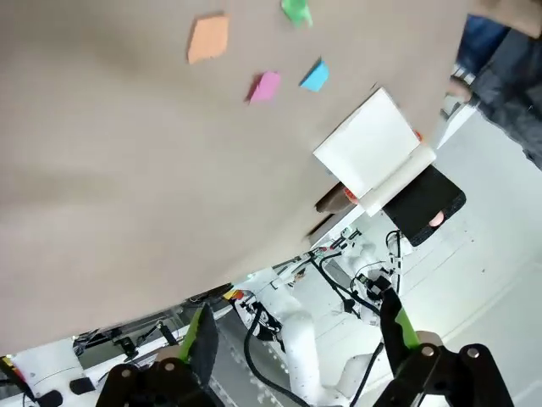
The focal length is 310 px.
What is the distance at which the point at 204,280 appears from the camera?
0.475 metres

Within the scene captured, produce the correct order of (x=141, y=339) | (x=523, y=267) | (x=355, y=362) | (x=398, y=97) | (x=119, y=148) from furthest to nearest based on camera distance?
(x=523, y=267)
(x=355, y=362)
(x=141, y=339)
(x=398, y=97)
(x=119, y=148)

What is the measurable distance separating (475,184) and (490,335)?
1852 mm

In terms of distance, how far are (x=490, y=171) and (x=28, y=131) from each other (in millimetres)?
4251

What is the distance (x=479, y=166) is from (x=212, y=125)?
409.9cm

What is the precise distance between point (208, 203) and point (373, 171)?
7.44 inches

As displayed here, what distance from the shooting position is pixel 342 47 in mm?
191

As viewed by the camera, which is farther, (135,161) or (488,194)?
(488,194)

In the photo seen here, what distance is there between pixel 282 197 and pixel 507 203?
4.029 m

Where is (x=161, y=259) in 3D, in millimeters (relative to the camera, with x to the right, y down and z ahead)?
(-111, 51, 293)

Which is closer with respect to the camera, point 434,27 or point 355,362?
point 434,27

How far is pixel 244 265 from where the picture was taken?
0.582 metres

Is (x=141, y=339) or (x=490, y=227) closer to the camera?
(x=141, y=339)

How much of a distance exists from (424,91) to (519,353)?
3.557m

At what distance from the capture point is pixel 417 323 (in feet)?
11.335

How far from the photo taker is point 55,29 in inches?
2.86

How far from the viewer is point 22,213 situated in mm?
123

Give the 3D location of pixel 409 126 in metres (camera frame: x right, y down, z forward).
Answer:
(0.155, -0.091, 0.314)

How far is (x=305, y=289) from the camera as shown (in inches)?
158.59

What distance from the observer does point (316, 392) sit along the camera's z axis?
3.156 feet

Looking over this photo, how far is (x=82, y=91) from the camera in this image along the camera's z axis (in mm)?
102

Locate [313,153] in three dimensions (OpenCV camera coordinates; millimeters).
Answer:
(45, -58, 322)

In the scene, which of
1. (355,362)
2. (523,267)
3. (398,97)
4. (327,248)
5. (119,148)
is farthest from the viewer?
(523,267)
